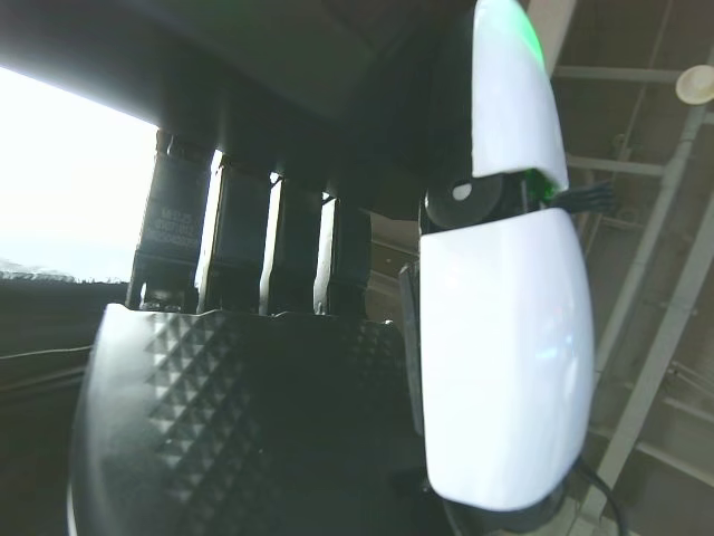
[request] Give me the range from the camera to the spot at pixel column 653, row 417.
A) 122 centimetres B) 374 centimetres C) 214 centimetres
[reply] C
[request] Is the separation between the spot at pixel column 47, row 193 and the camera under 50 centimetres?
A) No B) Yes
[reply] B
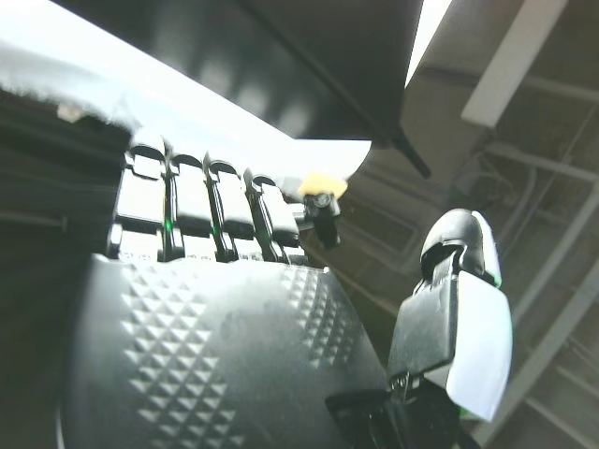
[request] Give me the range from the camera to the spot at pixel column 474, row 166.
A) 337 centimetres B) 211 centimetres
[reply] B
[request] Is the separation between the spot at pixel column 554, row 274 and the camera under 120 centimetres?
A) Yes B) No
[reply] B
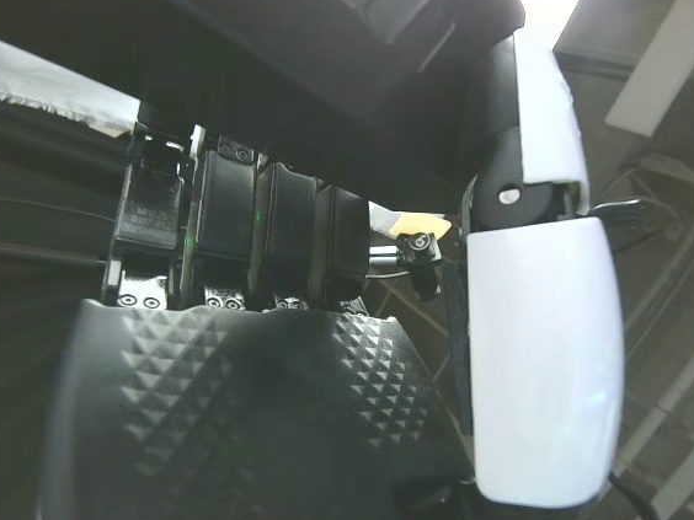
[request] Give me the range from the camera to the spot at pixel column 652, row 438.
A) 114 centimetres B) 203 centimetres
[reply] B
[request] Is the separation between the spot at pixel column 15, row 185 and the camera under 120 centimetres?
A) No B) Yes
[reply] B
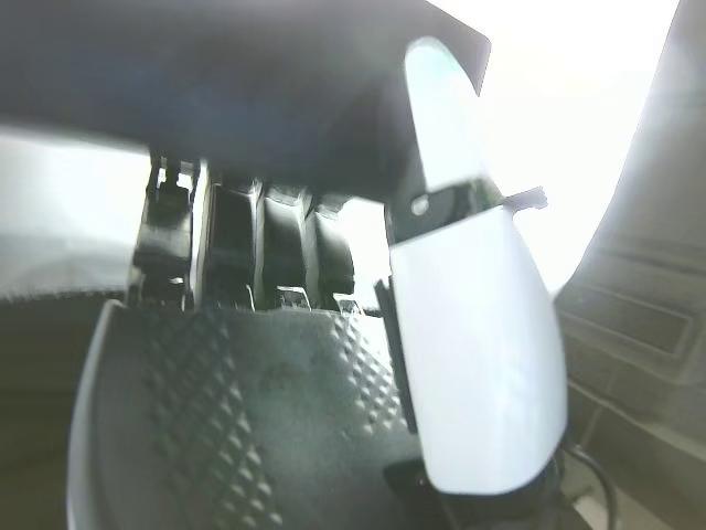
[request] Give me the range from the camera to the spot at pixel column 22, row 441.
A) 22 centimetres B) 44 centimetres C) 11 centimetres D) 88 centimetres
[reply] B
[request] Is the separation between the spot at pixel column 658, row 257 and the camera under 400 centimetres?
A) Yes B) No
[reply] A
